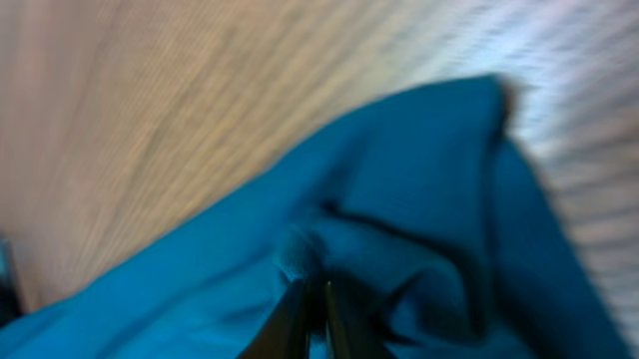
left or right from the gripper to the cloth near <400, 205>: Right
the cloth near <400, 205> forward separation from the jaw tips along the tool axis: 3.3 centimetres
